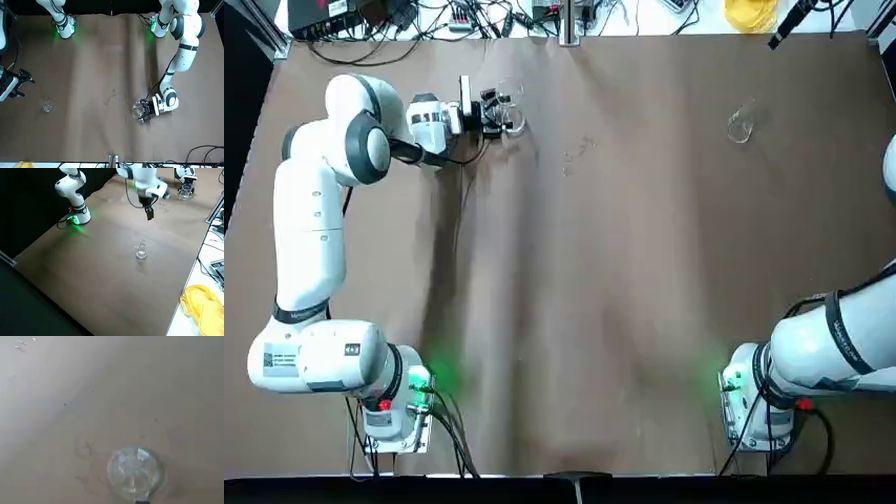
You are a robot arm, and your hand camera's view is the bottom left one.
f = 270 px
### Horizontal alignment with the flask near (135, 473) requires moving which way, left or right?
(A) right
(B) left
A

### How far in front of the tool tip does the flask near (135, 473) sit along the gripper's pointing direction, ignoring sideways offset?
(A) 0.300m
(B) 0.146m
A

